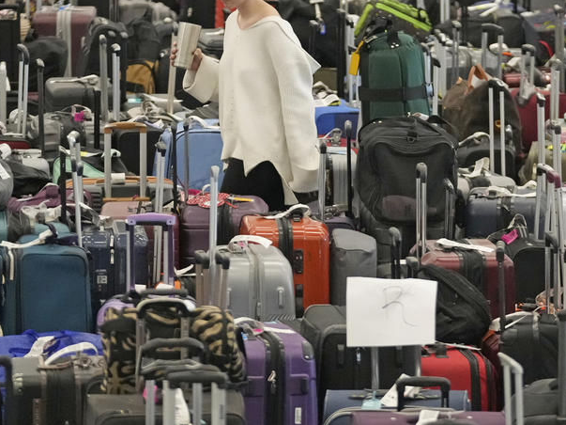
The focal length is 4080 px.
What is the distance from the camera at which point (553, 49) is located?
2534 cm

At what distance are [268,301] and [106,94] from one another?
591 centimetres

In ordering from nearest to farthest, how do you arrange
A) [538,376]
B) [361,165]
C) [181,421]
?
1. [181,421]
2. [538,376]
3. [361,165]

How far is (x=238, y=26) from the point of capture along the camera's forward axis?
15.6m

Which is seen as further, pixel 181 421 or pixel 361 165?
pixel 361 165

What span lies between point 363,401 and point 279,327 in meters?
0.85

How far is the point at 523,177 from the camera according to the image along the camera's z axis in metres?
19.2

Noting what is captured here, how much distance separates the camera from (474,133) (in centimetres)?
1952

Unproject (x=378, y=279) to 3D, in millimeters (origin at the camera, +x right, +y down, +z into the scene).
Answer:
(270, 189, 11500)

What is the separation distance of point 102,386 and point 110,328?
0.49m

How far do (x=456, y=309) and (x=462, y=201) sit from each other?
10.7 feet

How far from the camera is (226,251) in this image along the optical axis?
47.1ft

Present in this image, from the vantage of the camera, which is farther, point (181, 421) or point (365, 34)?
point (365, 34)

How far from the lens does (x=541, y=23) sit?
25.6m

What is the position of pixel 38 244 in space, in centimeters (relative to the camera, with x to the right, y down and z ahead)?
(-87, 12, 1461)

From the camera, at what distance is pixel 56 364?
498 inches

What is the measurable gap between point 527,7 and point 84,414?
1510 cm

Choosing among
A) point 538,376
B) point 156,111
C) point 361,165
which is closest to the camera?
point 538,376

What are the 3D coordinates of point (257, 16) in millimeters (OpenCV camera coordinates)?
(-96, -742, 15472)

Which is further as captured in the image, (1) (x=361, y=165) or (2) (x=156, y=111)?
(2) (x=156, y=111)

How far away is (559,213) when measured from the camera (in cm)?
1402

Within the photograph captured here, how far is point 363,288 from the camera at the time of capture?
37.5 feet

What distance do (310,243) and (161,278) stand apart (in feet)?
2.58
